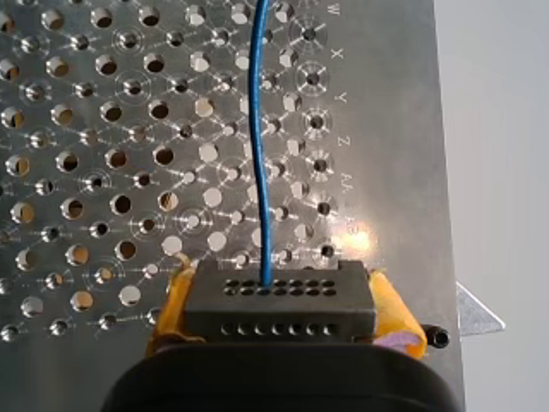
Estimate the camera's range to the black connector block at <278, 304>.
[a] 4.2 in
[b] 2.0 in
[a] 4.2 in
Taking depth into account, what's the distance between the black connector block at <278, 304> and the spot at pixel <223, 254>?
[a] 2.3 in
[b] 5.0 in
[b] 5.0 in
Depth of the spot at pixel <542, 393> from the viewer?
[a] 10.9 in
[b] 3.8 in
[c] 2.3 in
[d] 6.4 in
[a] 10.9 in
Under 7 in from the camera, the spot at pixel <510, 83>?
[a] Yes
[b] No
[b] No
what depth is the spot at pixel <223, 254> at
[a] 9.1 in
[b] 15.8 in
[a] 9.1 in
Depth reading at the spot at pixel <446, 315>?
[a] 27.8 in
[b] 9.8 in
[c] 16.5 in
[b] 9.8 in
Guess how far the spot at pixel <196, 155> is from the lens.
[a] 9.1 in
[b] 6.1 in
[a] 9.1 in
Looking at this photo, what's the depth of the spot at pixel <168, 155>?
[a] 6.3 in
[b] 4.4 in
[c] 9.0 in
[c] 9.0 in
